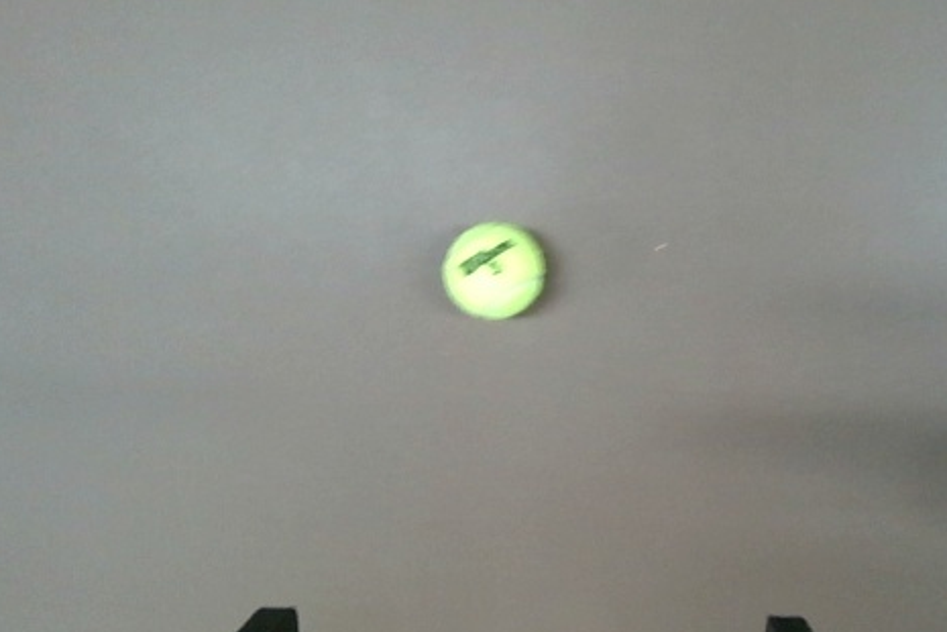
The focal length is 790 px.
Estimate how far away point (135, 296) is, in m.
0.624
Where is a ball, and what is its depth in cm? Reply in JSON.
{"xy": [491, 272], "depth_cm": 54.3}
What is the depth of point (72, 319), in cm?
63.0
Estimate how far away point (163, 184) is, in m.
0.608
